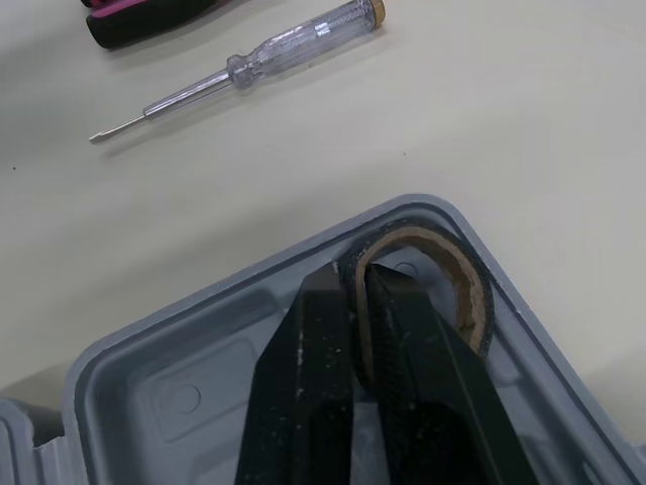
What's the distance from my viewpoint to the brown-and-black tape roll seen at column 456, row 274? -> 9.9 cm
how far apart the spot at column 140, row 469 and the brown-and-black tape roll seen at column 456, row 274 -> 9.7 cm
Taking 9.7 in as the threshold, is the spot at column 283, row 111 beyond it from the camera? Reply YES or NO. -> NO
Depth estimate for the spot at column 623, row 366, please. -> 11.1 cm
